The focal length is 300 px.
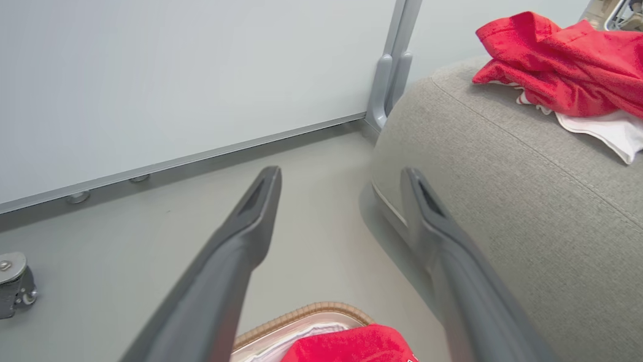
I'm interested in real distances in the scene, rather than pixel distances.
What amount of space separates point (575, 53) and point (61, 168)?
0.72m

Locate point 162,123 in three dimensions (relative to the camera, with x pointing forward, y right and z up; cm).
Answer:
(51.8, -27.4, 10.1)

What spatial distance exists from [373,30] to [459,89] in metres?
0.31

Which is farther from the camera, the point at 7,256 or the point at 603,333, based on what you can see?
the point at 7,256

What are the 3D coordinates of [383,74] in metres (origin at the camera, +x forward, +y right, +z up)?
(0.704, 0.152, 0.259)

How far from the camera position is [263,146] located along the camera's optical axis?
2.464 ft

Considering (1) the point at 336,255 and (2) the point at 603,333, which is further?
(1) the point at 336,255

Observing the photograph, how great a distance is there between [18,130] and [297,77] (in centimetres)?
44.9

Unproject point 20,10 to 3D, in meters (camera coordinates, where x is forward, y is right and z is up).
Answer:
(0.327, -0.354, 0.199)

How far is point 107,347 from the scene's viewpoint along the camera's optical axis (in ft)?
1.39

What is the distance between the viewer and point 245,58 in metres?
0.52

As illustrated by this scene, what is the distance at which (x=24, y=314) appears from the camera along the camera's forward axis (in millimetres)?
436

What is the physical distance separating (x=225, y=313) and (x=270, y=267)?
1.599 feet

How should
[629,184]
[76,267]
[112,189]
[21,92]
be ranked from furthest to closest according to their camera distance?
[112,189] → [76,267] → [21,92] → [629,184]

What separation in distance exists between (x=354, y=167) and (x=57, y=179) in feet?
1.88

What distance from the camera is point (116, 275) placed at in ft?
1.61

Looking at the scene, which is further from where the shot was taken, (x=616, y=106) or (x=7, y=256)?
(x=7, y=256)

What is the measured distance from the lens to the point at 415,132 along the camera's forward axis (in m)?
0.42

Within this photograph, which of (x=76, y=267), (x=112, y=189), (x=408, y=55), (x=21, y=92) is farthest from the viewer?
(x=408, y=55)

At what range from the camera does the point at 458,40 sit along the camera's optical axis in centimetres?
78.2

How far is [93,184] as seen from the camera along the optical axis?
52.9cm

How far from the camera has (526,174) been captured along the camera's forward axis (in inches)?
12.57

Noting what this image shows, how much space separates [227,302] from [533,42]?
16.02 inches
